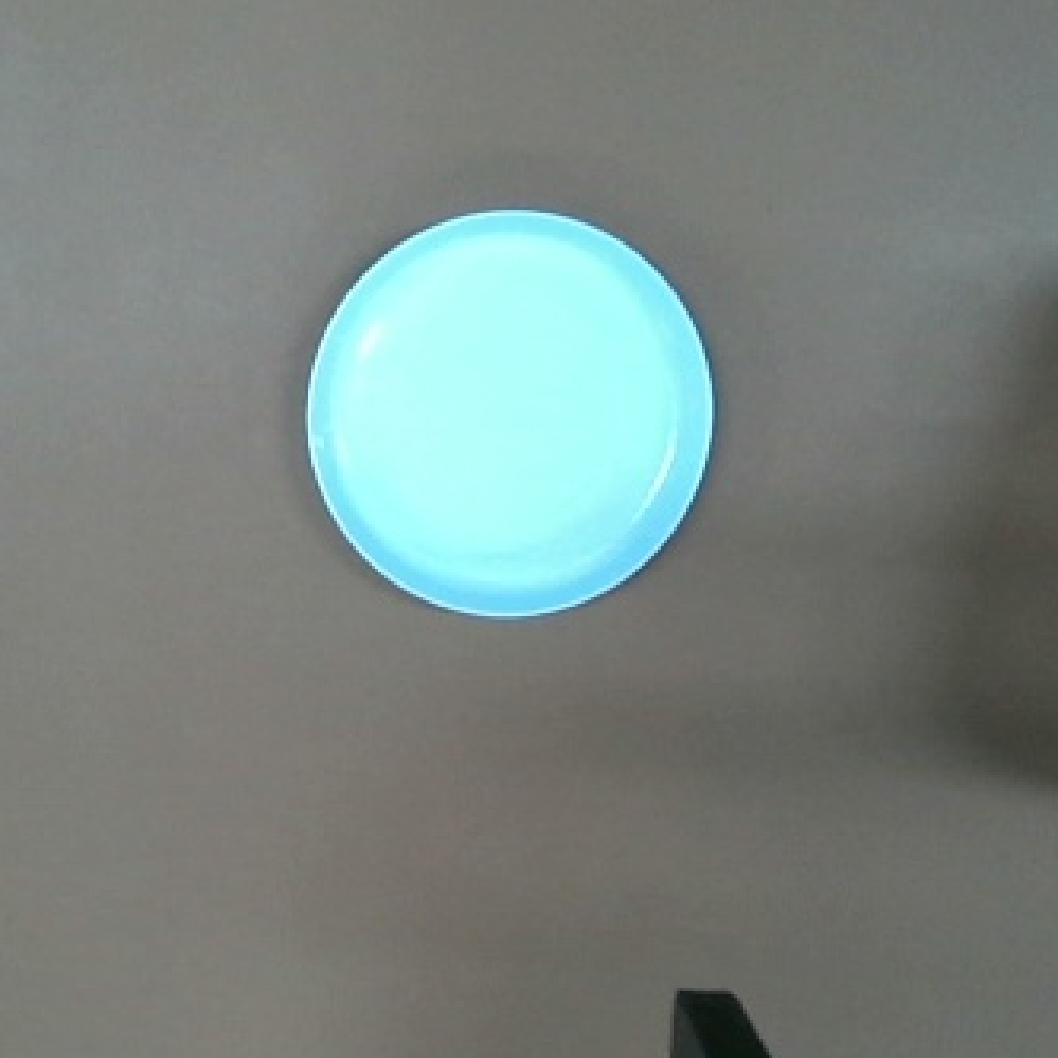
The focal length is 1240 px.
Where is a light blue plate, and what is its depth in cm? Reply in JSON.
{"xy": [513, 389], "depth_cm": 57.6}
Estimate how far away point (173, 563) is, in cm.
60.6
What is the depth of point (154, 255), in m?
0.580
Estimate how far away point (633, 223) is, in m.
0.569
